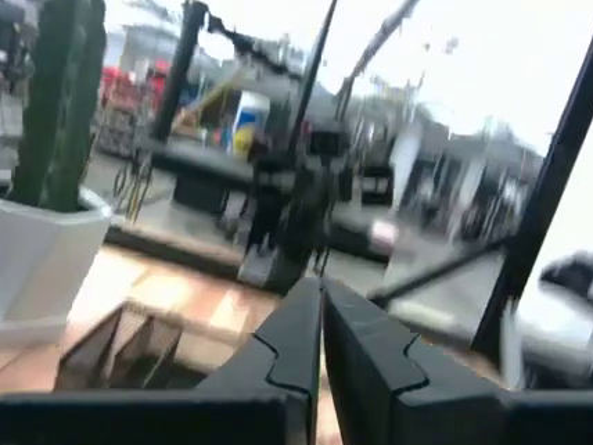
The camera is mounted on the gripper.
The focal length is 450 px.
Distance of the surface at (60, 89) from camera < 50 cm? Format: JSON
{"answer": true}
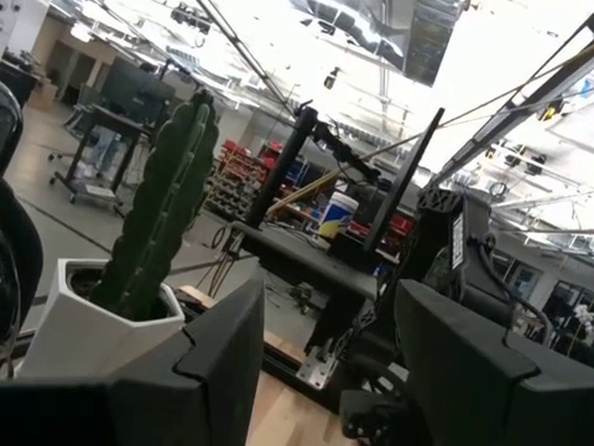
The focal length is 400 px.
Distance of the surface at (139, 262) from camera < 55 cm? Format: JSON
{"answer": true}
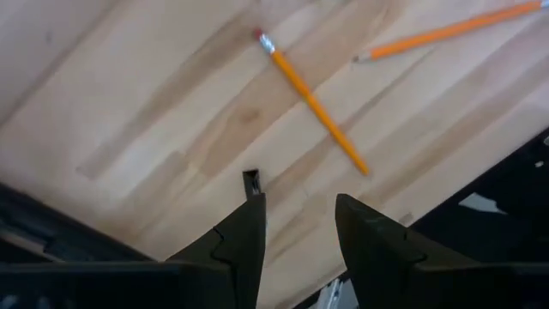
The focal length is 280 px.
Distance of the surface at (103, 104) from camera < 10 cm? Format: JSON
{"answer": false}
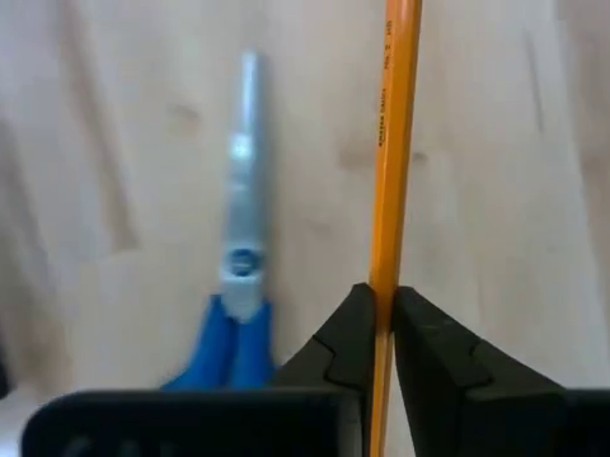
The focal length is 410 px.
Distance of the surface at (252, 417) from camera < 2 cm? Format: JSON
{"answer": false}
